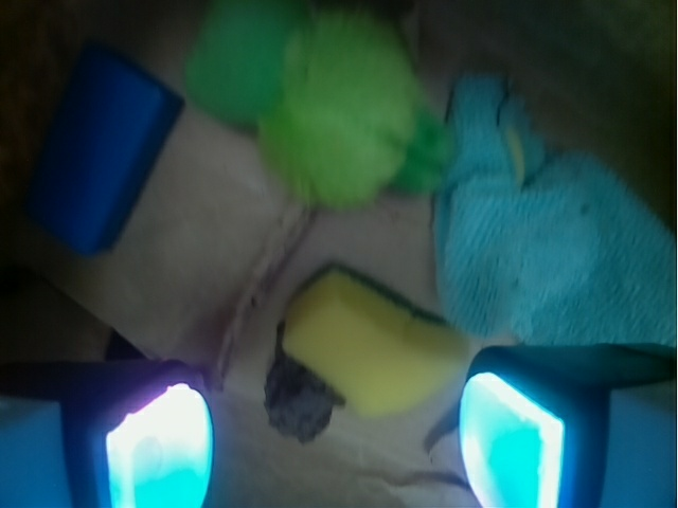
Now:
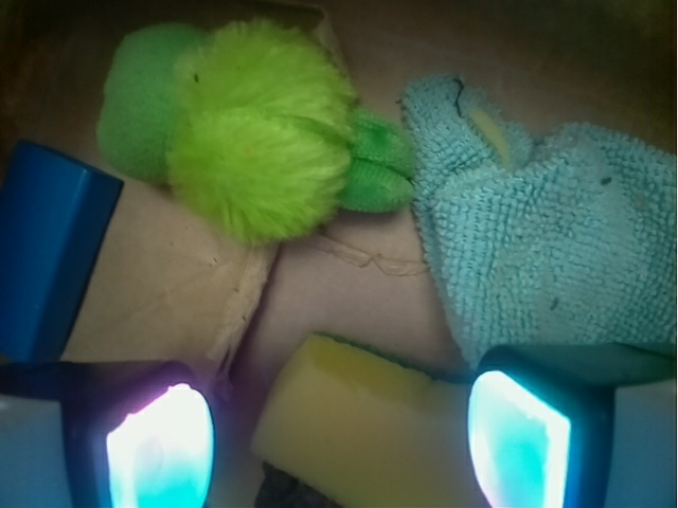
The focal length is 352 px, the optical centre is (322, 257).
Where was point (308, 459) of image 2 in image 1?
[321, 355]
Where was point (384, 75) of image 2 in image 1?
[445, 57]
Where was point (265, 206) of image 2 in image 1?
[333, 185]
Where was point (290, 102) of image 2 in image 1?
[378, 114]
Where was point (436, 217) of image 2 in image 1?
[454, 204]
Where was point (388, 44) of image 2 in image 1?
[457, 28]
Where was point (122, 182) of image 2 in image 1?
[183, 100]
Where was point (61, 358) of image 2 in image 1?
[114, 247]
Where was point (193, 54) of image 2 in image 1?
[300, 41]
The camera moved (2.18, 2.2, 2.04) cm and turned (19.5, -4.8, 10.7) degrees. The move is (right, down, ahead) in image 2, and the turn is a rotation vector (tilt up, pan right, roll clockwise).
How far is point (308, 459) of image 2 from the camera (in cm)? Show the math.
Match in image 1: (321, 355)
Lens distortion: small
Corrected for the turn = (321, 355) rotated by (-19.5, 4.8, -10.7) degrees = (387, 499)
Disparity in x = 387 − 308 = 79 px
Pixels from centre = 387 − 322 = 65 px
Depth = (focal length × move right − pixels from centre × move ahead) / disparity = (352 × 2.18 − 65 × 2.04) / 79 = (767.36 − 132.6) / 79 = 634.76 / 79 = 8.0 cm
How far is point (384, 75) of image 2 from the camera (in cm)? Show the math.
Match in image 1: (445, 57)
Lens distortion: too large to triangulate
Depth by eye ≈ 10.2 cm
